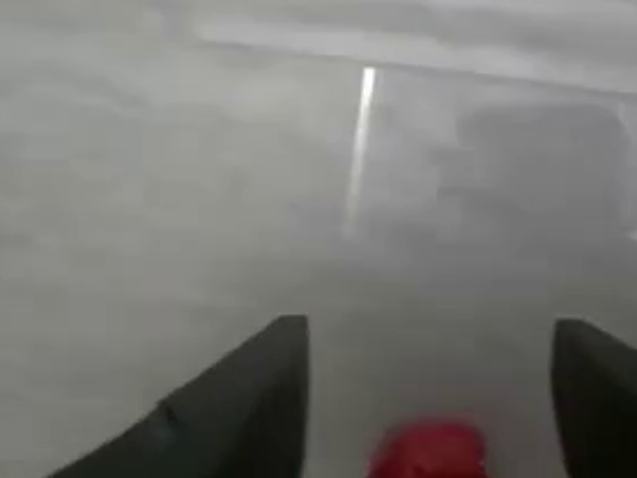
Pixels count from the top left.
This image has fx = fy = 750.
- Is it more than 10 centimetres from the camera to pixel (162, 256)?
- Yes
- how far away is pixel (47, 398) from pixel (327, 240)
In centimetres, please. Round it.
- 6 centimetres
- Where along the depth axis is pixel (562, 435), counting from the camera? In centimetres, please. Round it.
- 10 centimetres
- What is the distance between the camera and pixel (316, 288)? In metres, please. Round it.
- 0.13 metres
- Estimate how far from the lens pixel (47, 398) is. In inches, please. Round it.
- 6 inches
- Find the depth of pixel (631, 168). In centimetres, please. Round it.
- 12 centimetres
